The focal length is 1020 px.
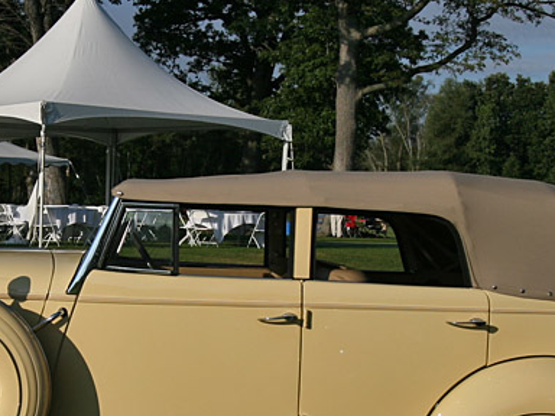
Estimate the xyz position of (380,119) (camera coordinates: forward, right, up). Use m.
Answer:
(38.55, 3.76, 3.22)

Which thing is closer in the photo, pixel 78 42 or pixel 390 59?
pixel 78 42

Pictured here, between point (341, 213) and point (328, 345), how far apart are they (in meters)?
0.60

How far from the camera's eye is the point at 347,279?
4736 mm

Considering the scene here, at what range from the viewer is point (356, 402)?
4.30 m

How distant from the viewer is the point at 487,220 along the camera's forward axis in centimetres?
451

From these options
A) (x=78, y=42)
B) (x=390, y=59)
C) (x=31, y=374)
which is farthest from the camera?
(x=390, y=59)

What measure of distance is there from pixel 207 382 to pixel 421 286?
1.00 metres

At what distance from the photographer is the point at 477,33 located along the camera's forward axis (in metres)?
30.0

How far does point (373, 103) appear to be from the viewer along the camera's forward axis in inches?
1480

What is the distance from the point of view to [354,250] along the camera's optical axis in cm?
1011

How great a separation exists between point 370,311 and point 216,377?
27.9 inches

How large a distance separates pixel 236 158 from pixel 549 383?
4074cm

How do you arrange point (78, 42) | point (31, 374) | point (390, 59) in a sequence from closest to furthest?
point (31, 374) < point (78, 42) < point (390, 59)

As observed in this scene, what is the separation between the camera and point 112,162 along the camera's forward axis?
22522mm

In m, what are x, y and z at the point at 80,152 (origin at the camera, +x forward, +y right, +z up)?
(46.92, -9.14, 2.56)

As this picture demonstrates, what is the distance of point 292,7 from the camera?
31.8m

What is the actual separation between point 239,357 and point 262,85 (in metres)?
38.2

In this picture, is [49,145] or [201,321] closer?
[201,321]

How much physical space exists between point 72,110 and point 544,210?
1452 cm

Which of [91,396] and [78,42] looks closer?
[91,396]

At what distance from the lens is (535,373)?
420 centimetres

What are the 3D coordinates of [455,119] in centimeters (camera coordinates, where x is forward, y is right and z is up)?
(7359, 1237, 609)
